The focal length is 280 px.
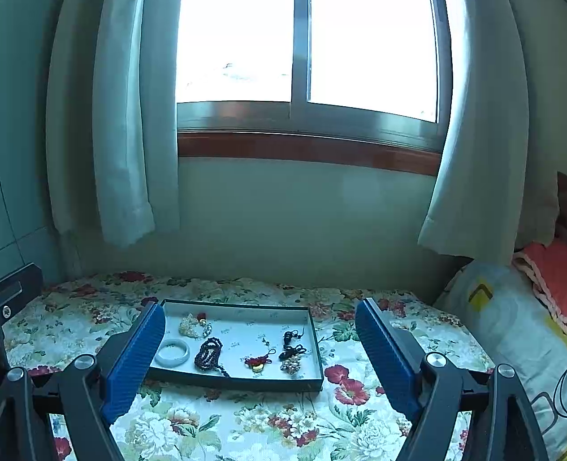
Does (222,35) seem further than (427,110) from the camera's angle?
No

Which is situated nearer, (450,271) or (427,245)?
(427,245)

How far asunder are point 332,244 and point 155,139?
0.572 meters

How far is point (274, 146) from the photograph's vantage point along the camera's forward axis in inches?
28.45

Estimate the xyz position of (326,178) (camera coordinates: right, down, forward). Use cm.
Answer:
(12.1, -14.5, 75.5)

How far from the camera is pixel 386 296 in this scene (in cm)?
74.4

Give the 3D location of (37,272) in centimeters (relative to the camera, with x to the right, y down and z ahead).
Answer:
(-12.6, 2.2, 9.9)

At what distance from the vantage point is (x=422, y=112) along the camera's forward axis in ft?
2.658

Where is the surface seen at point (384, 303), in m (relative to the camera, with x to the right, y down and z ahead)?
(0.281, 0.200, 0.707)

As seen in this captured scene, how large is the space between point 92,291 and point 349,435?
0.723 metres

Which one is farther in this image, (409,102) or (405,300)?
(409,102)

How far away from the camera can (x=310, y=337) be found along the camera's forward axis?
53.2 cm

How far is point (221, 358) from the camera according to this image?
46.6 cm

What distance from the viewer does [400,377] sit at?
0.077 metres

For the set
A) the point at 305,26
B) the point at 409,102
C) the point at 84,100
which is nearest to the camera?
the point at 84,100

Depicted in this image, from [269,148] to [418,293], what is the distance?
27.33 inches

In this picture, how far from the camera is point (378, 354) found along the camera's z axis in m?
0.097

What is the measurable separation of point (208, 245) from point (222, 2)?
2.672 feet

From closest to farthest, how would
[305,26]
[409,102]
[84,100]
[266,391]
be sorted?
[266,391]
[84,100]
[305,26]
[409,102]

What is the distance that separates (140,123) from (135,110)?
0.035 metres

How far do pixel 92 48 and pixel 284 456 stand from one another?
100.0 centimetres

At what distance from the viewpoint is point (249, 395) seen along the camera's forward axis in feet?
1.286

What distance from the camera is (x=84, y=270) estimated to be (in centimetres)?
81.9
